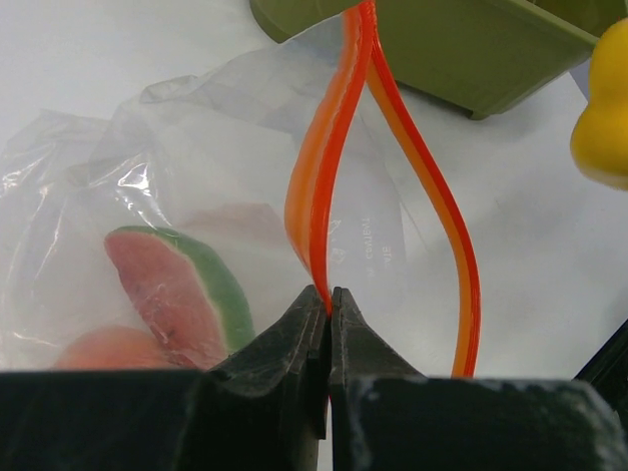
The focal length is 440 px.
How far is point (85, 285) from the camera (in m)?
0.31
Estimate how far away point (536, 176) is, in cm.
55.8
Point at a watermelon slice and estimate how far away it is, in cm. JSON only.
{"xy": [178, 281], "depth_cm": 32.1}
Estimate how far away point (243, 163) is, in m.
0.39
